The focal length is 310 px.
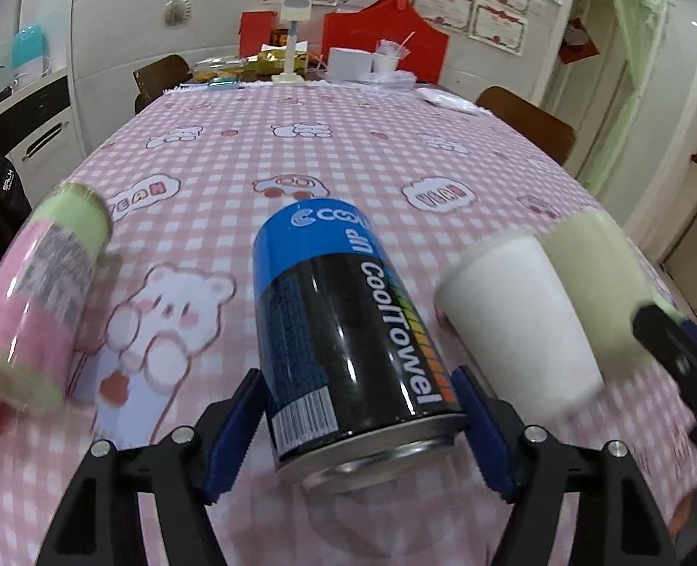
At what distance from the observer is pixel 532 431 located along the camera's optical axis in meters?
0.07

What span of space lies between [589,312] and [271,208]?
24.5 cm

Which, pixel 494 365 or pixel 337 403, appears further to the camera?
pixel 494 365

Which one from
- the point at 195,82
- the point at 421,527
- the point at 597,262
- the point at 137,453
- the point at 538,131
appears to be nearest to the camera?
the point at 137,453

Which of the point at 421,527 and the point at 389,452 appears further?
the point at 421,527

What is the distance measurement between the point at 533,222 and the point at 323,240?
28.2 centimetres

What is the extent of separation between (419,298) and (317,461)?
0.14 meters

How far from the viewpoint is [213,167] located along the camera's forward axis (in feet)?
0.91

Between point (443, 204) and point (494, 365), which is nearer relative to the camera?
point (494, 365)

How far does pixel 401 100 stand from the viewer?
0.58m

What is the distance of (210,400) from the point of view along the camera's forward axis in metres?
0.13

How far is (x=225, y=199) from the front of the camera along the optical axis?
24.1cm

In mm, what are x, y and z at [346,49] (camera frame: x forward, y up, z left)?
(659, 625, 10)

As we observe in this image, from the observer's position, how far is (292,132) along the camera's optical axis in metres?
0.36

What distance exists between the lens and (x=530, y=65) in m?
0.98

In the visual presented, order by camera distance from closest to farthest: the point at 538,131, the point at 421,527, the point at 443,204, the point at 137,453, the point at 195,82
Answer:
the point at 137,453 < the point at 421,527 < the point at 443,204 < the point at 195,82 < the point at 538,131

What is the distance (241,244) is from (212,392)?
0.11 metres

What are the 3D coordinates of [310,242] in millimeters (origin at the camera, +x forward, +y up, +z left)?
(118, 15, 15)

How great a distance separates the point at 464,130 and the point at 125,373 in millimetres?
593

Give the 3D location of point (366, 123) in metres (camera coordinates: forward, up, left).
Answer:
(0.419, 0.238, -0.025)

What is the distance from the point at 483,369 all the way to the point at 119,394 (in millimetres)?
186

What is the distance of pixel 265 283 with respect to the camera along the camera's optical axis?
0.12m

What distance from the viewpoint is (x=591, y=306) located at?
0.507 ft
